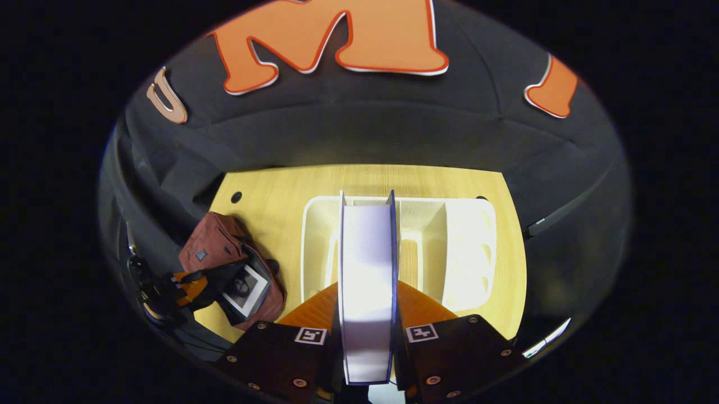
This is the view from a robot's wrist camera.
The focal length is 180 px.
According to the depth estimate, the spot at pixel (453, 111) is twenty-four centimetres from the camera.
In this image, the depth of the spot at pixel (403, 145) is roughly thirty-nine centimetres.
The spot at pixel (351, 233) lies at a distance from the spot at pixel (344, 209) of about two centimetres.
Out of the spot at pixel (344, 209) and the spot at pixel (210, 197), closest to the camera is the spot at pixel (344, 209).
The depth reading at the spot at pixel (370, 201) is thirty centimetres.
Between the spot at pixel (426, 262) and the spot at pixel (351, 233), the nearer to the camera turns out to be the spot at pixel (351, 233).
